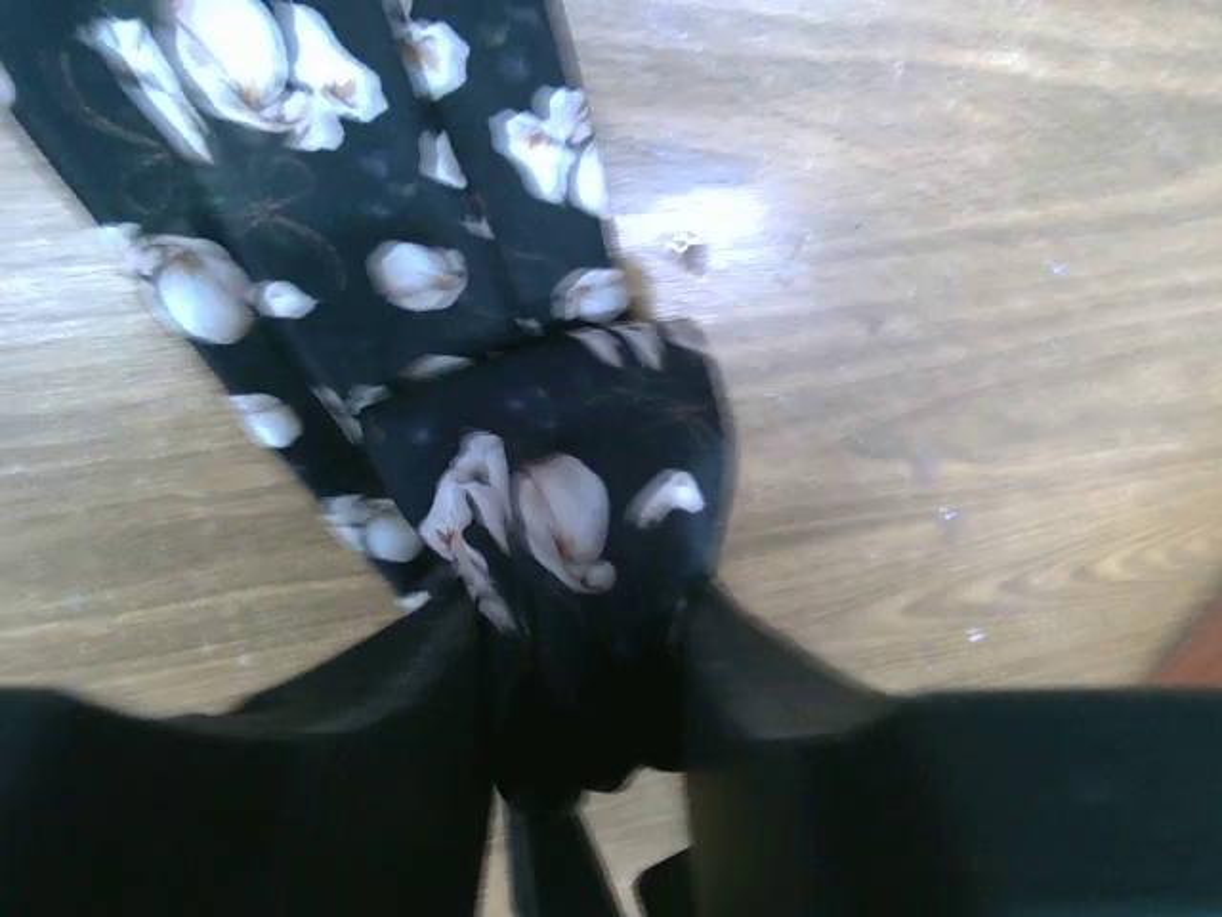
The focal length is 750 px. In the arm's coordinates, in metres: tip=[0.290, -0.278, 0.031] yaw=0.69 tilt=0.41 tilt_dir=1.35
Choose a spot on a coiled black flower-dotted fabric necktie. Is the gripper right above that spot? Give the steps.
Coiled black flower-dotted fabric necktie: pixel (350, 191)
Going straight down, the gripper lands at: (584, 561)
Error right in the image ≈ -0.030 m
Error up in the image ≈ 0.074 m
Image right, in the arm's axes = (cos(yaw), sin(yaw)) = (cos(0.69), sin(0.69)) = (0.771, 0.637)
Image up, in the arm's axes = (-sin(yaw), cos(yaw)) = (-0.637, 0.771)
Move = error right × image right + error up × image up = -0.030 × (0.771, 0.637) + 0.074 × (-0.637, 0.771) = (-0.070, 0.038) m
Goal = tip + move = (0.290, -0.278) + (-0.070, 0.038) = (0.220, -0.240) m
Length of the move = √((-0.070)² + 0.038²) = 0.080 m
Lined up (within 0.02 m)? 0.080 ≥ 0.02, so no
